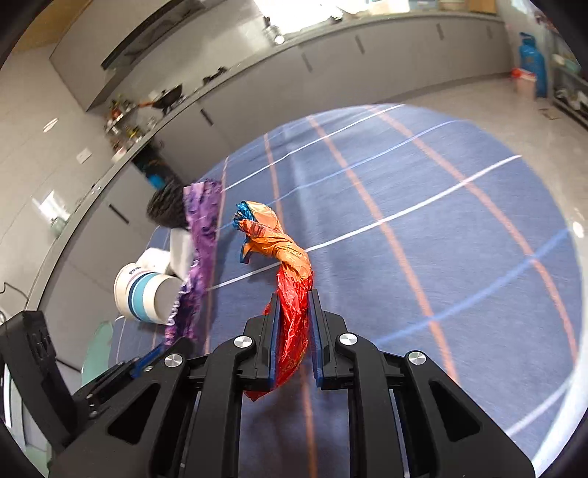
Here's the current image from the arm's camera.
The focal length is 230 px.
The distance between the lens and the spot at <242, 197> is 31.7 cm.
As far as I can tell, the twisted red-orange bag at <285, 257> is 13.6 cm from the camera.
The spot at <264, 103> lies at roughly 141.7 cm from the camera.
In camera coordinates, the spot at <283, 156> has a depth of 33.4 cm.
As far as I can tell, the spot at <195, 252> is 20.4 cm from the camera.
In this image, the depth of the spot at <235, 209> is roughly 30.8 cm.
